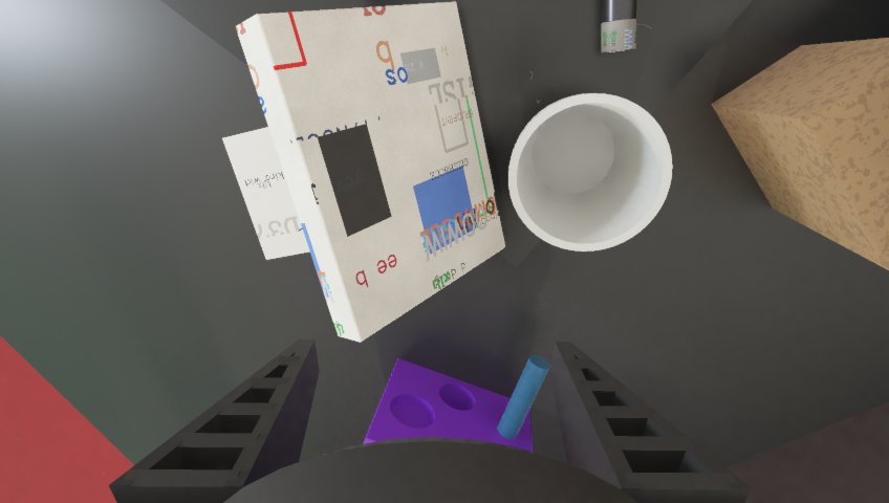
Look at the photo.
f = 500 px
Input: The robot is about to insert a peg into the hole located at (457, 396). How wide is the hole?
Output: 0.02 m
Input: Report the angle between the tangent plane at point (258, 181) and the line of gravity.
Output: 90 degrees
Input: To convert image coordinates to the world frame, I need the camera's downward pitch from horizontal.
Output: 69 degrees
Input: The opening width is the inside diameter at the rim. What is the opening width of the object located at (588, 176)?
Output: 0.05 m
